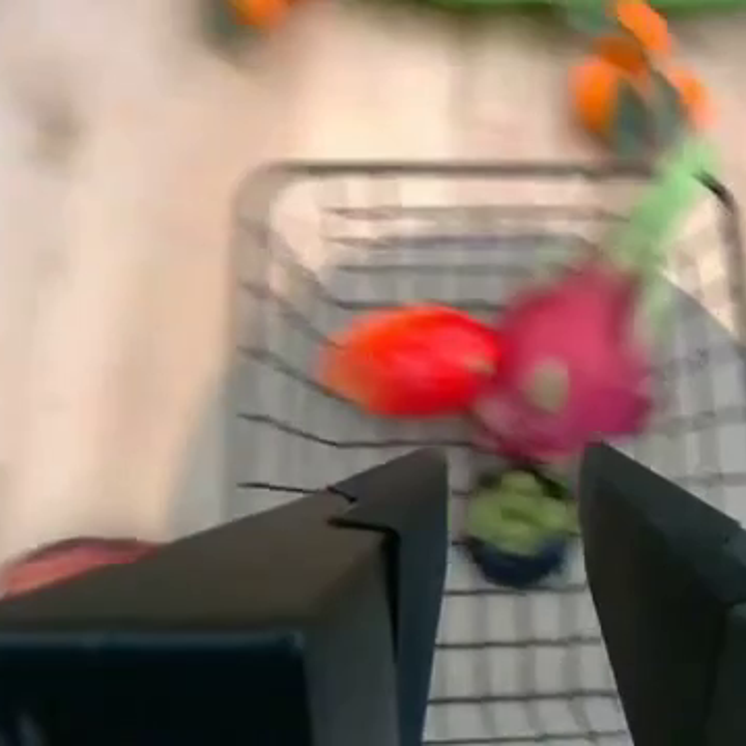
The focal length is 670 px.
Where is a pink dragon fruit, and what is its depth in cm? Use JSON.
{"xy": [566, 400], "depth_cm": 31.1}
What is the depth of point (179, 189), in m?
0.433
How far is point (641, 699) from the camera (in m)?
0.078
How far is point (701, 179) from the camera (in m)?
0.293
